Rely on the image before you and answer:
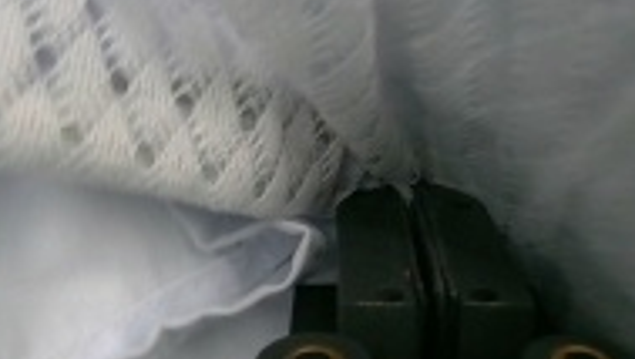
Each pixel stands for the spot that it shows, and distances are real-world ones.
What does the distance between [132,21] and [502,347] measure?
0.066 meters

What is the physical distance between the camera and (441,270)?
0.279ft

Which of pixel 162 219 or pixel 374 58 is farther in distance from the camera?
pixel 162 219

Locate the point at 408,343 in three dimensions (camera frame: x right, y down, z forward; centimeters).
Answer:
(1.0, 1.8, 7.8)

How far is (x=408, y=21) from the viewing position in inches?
3.68

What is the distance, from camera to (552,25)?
0.080 metres

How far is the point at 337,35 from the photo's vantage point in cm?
9.8

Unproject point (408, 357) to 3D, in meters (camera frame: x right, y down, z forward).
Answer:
(0.010, 0.019, 0.078)

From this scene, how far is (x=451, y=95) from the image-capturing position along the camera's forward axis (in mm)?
94

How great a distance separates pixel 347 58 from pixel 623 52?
37 mm

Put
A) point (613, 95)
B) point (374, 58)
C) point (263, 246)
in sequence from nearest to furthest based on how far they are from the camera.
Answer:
point (613, 95), point (374, 58), point (263, 246)

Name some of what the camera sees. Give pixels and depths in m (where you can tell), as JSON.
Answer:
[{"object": "mesh fabric", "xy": [136, 21]}, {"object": "stitched hem", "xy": [136, 323], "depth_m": 0.114}]

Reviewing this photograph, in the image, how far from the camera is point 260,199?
104 mm

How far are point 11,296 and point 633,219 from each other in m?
0.093

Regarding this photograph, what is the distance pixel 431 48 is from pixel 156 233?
6.0cm

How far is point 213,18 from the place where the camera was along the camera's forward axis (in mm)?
102

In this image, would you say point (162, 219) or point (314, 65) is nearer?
point (314, 65)

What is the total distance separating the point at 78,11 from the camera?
104 millimetres
